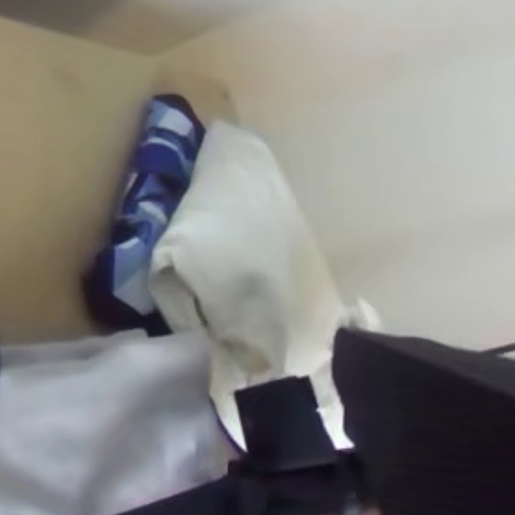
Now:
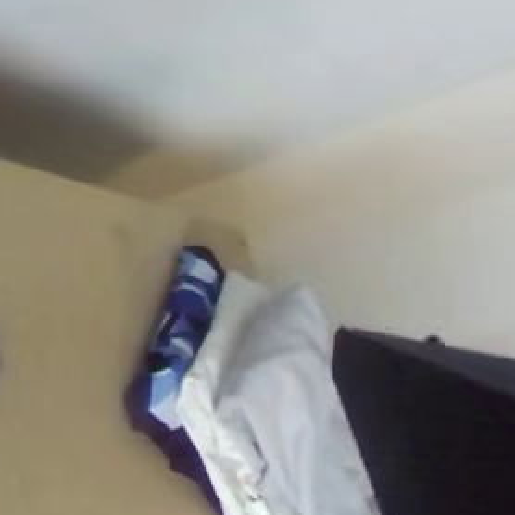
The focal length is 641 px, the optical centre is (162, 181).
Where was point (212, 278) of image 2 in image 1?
[187, 131]
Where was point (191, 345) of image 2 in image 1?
[164, 209]
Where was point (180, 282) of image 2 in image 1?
[149, 135]
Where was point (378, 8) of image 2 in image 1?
out of view
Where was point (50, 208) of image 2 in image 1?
out of view
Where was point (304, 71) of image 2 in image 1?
out of view
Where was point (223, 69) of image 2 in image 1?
out of view
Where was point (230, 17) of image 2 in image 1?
out of view
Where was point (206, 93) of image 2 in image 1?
out of view
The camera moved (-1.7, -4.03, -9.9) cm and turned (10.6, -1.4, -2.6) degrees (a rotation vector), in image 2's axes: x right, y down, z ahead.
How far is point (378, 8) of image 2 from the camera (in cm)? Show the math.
Match in image 1: out of view, so can't triangulate
Estimated depth ~ 71.7 cm
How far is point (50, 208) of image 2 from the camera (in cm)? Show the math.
Match in image 1: out of view, so can't triangulate
Estimated depth ~ 51.5 cm
